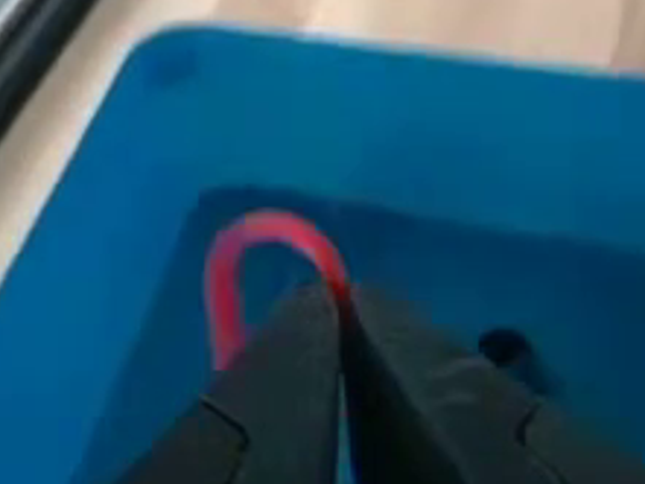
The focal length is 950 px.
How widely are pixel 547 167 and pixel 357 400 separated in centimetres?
21.6

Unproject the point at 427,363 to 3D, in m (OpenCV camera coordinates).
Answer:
(0.009, 0.010, 0.085)

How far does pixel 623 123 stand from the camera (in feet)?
0.902

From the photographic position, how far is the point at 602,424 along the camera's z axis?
276 millimetres

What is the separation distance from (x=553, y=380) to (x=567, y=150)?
0.224ft

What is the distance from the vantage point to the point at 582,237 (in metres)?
0.310

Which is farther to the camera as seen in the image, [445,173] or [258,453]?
[445,173]

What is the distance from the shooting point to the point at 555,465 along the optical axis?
67 mm

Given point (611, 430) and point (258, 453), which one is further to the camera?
point (611, 430)

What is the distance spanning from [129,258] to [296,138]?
0.068m

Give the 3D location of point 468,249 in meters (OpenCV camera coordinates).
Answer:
(0.047, 0.002, 0.313)

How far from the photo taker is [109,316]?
29.3 cm

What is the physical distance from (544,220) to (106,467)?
15.6cm

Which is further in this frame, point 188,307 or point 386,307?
point 188,307

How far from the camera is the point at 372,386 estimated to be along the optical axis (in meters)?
0.089

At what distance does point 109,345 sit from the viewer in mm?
294

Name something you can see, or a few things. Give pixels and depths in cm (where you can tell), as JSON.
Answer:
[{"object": "red rubber band", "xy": [252, 272]}, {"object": "teal bin", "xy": [593, 150], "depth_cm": 28.5}]

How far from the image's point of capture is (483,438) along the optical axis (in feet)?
0.231
